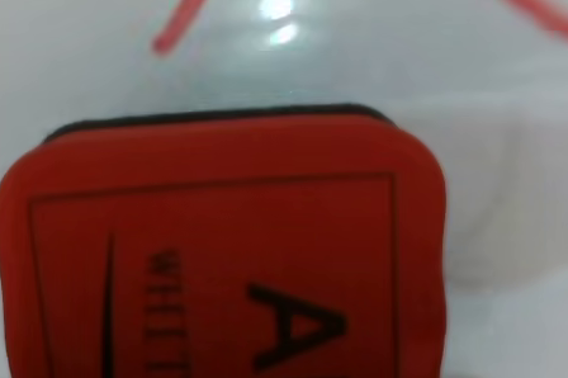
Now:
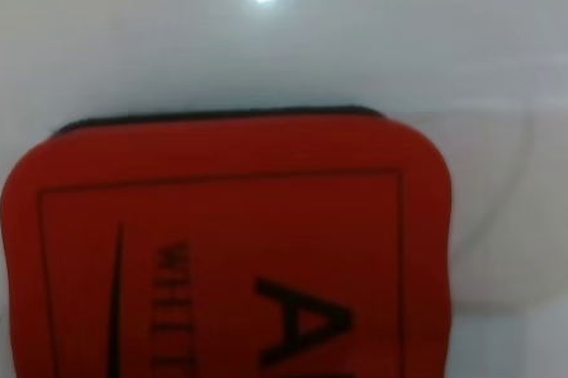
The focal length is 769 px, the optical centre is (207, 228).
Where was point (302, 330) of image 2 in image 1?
moved
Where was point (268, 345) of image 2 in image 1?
moved
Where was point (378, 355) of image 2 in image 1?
moved
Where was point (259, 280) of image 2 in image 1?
moved
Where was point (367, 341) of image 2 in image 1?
moved
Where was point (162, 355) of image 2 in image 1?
moved
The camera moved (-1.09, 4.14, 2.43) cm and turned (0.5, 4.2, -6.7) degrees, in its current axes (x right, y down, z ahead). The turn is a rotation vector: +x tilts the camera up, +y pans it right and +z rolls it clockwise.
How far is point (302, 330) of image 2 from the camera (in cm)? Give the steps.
In image 1: it moved, so can't triangulate
Estimated depth ~ 8.8 cm
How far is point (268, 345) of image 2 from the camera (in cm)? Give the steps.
In image 1: it moved, so can't triangulate
Estimated depth ~ 8.8 cm
